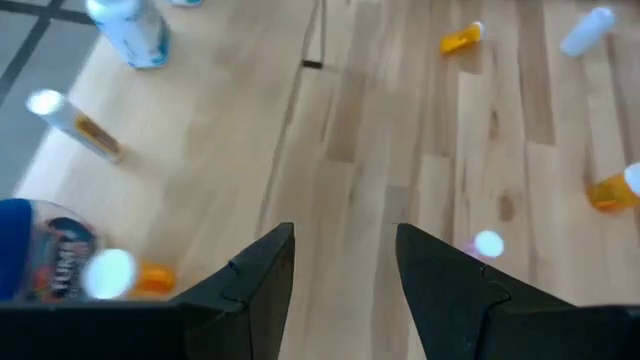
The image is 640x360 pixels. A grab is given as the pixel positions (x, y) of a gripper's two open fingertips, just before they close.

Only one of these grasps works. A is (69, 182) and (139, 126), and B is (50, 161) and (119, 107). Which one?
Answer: B

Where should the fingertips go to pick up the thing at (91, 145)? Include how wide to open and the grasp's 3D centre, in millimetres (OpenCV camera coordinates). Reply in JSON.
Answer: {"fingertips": [[57, 148], [101, 106]], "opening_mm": 41, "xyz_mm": [-173, -40, 228]}

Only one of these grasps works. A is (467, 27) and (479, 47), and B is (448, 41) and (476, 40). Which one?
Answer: A

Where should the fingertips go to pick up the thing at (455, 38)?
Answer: [[455, 30], [469, 51]]

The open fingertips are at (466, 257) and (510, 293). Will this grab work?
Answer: No

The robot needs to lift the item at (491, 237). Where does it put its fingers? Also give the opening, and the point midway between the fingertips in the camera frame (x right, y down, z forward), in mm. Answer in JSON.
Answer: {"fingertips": [[466, 229], [486, 270]], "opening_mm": 47, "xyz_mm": [168, 73, 352]}

